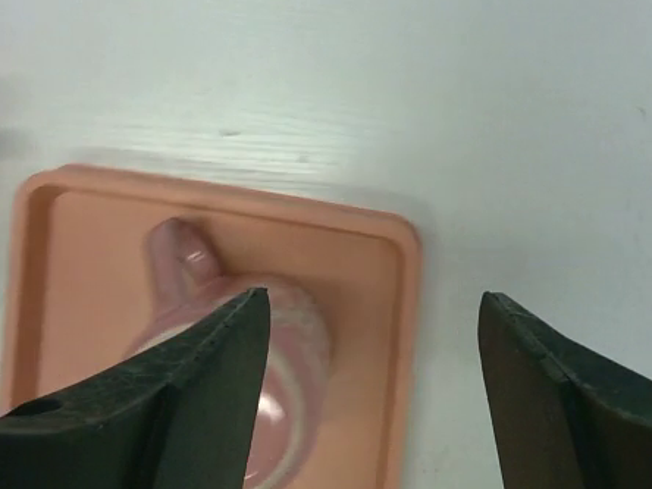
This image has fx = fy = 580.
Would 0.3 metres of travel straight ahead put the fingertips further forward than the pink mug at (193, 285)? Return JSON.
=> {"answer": true}
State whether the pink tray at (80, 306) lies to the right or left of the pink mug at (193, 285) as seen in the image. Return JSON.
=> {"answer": "left"}
